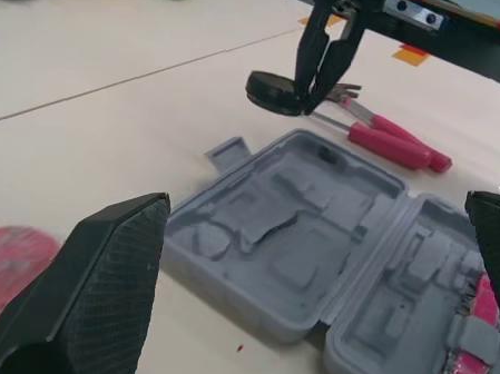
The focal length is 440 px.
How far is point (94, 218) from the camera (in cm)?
7.8
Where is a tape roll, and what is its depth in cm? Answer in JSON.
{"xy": [274, 92], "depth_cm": 31.1}
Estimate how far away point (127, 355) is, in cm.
7.4
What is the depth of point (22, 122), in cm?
35.7
